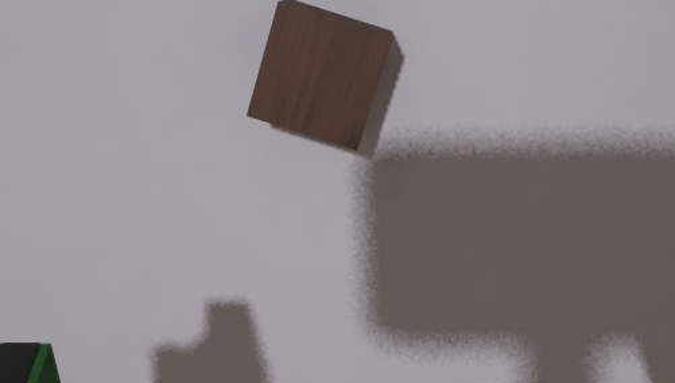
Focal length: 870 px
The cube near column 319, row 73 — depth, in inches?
7.2 inches
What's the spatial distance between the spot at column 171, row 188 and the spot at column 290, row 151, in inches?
1.2 inches
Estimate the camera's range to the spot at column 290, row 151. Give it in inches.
8.4 inches
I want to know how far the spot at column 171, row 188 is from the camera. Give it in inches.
8.5 inches
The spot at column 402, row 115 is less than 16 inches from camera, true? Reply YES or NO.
YES
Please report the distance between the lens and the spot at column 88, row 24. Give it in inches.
8.2 inches
